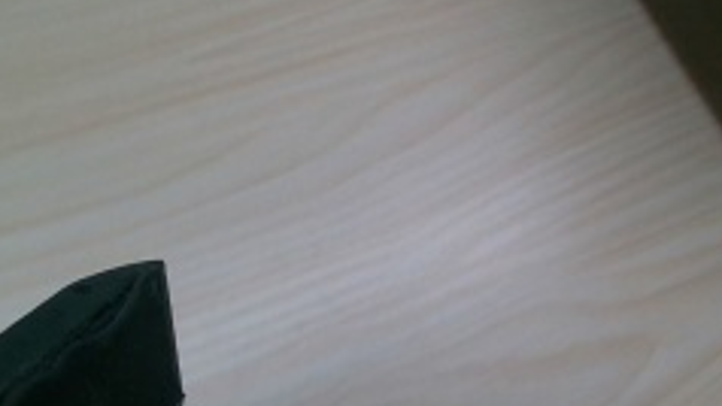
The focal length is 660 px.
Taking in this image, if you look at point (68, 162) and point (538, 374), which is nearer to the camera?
point (538, 374)

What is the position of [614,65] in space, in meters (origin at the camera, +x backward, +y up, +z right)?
(-0.285, 0.061, 0.112)

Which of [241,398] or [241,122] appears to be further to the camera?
[241,122]

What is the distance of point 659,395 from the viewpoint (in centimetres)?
19.8

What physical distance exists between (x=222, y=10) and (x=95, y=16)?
52 mm

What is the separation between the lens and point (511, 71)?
0.282 metres

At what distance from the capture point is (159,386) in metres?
0.083

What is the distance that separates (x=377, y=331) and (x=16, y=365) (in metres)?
0.154

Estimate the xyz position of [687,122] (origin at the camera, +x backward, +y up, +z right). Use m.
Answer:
(-0.265, 0.034, 0.137)

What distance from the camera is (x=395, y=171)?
25.0cm

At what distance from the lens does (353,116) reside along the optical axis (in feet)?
0.871

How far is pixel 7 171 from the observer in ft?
0.815

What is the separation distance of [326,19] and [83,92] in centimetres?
10.3

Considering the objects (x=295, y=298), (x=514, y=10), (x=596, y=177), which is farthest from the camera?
(x=514, y=10)

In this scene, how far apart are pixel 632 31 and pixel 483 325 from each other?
0.170 metres

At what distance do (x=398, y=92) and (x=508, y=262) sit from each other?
0.088 meters

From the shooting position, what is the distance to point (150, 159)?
0.828 ft

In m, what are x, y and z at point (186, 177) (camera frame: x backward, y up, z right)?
(-0.248, 0.009, -0.062)

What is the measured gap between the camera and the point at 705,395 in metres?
0.198

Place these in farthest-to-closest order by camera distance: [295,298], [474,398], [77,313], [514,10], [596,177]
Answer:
1. [514,10]
2. [596,177]
3. [295,298]
4. [474,398]
5. [77,313]

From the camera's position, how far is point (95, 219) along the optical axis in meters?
0.237

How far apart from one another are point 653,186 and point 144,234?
0.188m
